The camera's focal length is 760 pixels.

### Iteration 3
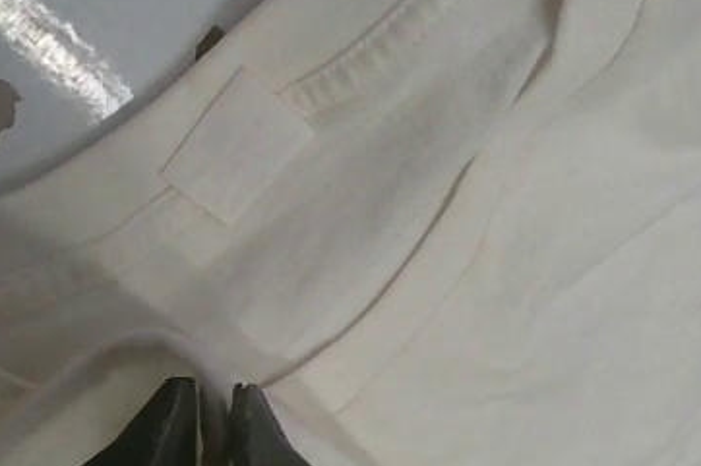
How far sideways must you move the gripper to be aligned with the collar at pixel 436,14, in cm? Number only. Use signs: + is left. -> -5.2

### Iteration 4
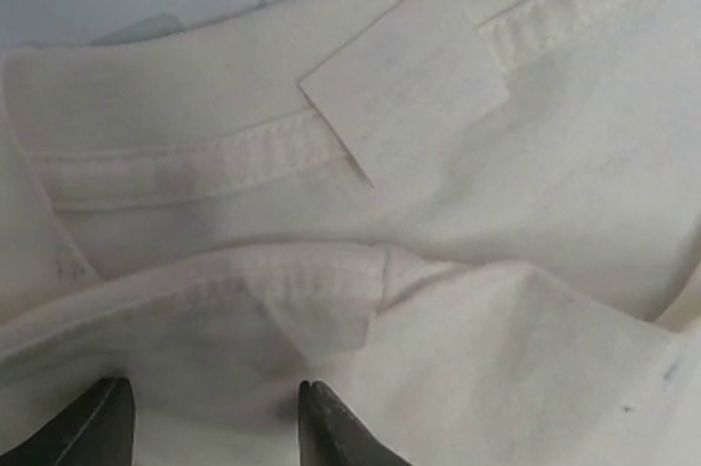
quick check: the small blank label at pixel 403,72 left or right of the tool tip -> right
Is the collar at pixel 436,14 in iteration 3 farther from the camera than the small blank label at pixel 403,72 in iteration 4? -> yes
